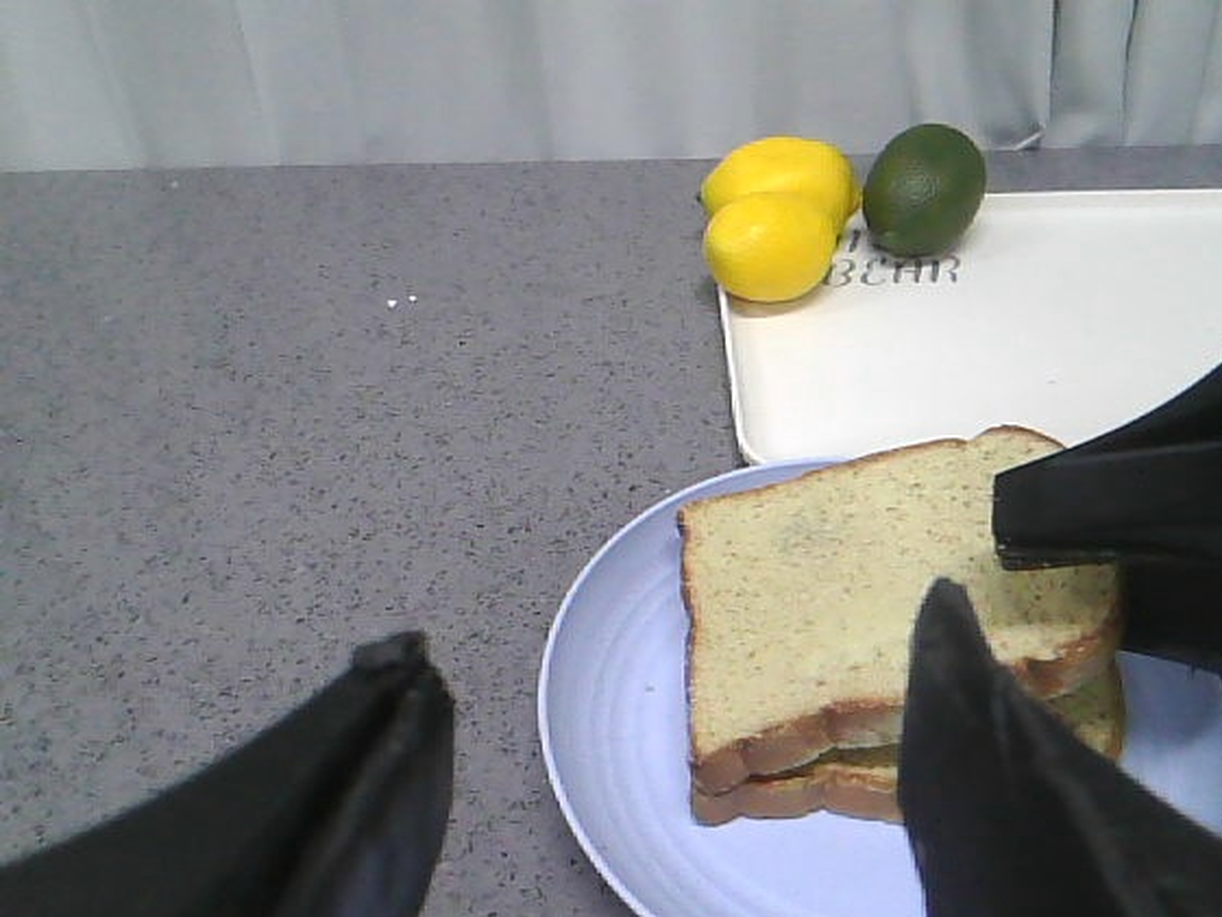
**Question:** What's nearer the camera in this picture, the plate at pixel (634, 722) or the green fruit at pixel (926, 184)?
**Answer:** plate

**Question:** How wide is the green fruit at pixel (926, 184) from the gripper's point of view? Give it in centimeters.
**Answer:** 6.4

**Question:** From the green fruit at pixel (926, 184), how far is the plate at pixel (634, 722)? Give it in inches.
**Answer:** 14.2

